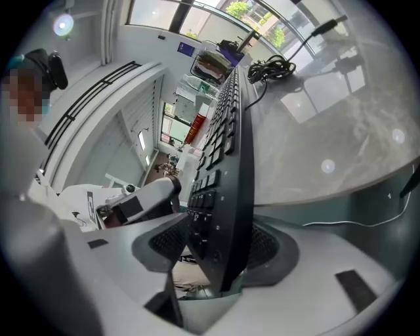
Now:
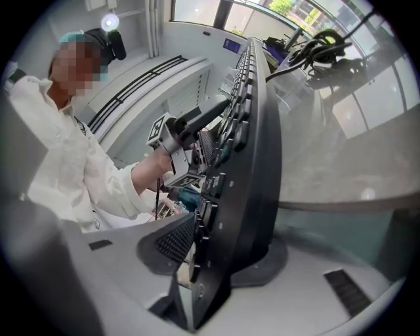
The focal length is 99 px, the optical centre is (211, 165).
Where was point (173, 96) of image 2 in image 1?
[127, 105]
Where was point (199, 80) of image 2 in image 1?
[153, 86]
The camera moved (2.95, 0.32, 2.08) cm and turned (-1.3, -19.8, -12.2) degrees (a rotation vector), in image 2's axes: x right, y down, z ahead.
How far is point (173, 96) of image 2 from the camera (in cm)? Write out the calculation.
In image 1: (127, 105)
Lens distortion: too large to triangulate
Depth ≈ 254.2 cm
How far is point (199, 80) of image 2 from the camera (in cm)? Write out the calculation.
In image 1: (153, 86)
Lens distortion: too large to triangulate
Depth ≈ 297.0 cm
